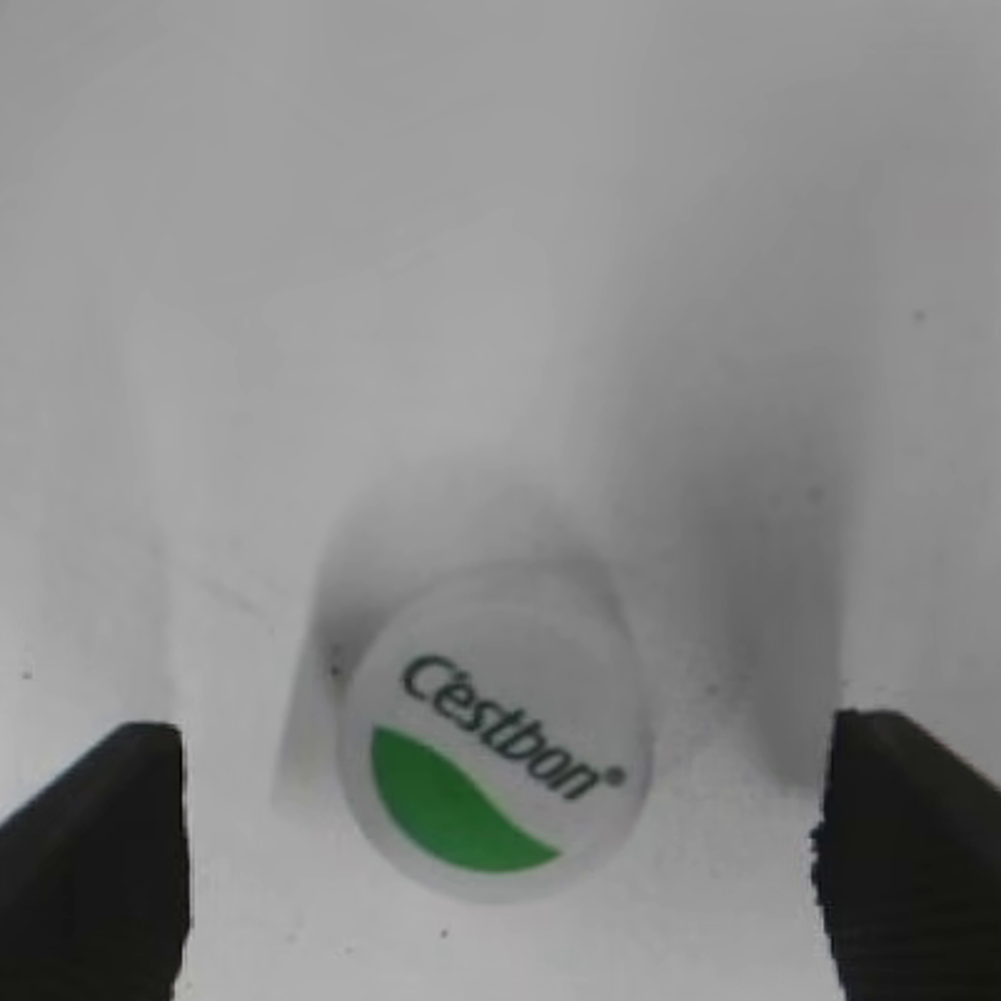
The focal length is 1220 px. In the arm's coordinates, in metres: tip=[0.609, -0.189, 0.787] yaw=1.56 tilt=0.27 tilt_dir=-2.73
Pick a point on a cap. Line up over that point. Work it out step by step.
Cap: at (495, 730)
Where the gripper would land: (508, 810)
Offset right in the image ≈ 0.000 m
Offset up in the image ≈ 0.011 m
Image right, in the arm's axes = (cos(yaw), sin(yaw)) = (cos(1.56), sin(1.56)) = (0.011, 1.000)
Image up, in the arm's axes = (-sin(yaw), cos(yaw)) = (-1.000, 0.011)
Move = offset right · image right + offset up · image up = 0.000 · (0.011, 1.000) + 0.011 · (-1.000, 0.011) = (-0.011, 0.000) m
Target = tip + move = (0.609, -0.189) + (-0.011, 0.000) = (0.598, -0.189) m
Length of the move = √((-0.011)² + 0.000²) = 0.011 m
Lined up to begin with (within 0.02 m)? 0.011 < 0.02, so yes
